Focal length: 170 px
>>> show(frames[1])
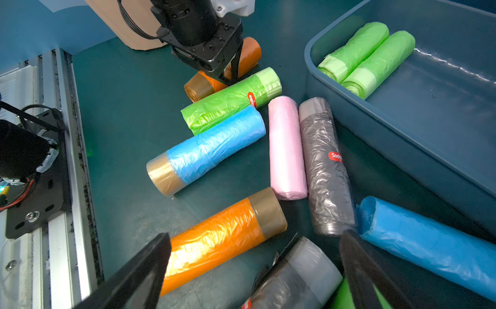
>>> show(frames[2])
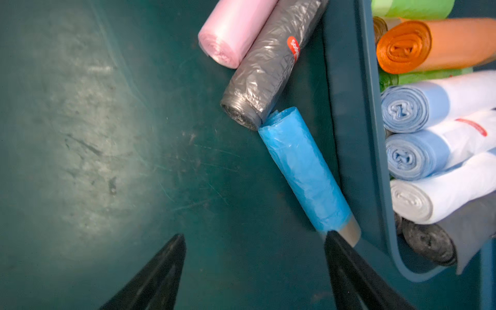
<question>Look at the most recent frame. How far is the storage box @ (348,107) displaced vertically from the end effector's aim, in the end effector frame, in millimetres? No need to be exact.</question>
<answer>40 up</answer>
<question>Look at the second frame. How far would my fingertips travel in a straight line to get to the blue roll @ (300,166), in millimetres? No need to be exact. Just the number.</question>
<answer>94</answer>
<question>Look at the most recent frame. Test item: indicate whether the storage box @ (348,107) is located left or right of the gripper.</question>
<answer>right</answer>
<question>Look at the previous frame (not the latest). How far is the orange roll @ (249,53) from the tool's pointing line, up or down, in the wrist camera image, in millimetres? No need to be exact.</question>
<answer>90 up</answer>
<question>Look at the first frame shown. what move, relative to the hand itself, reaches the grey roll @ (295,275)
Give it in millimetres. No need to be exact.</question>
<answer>36 right / 72 down / 27 forward</answer>
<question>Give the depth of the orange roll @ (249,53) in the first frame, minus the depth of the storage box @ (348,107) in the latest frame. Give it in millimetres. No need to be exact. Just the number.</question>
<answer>105</answer>
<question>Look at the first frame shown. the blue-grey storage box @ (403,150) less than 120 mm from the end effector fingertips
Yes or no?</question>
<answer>No</answer>
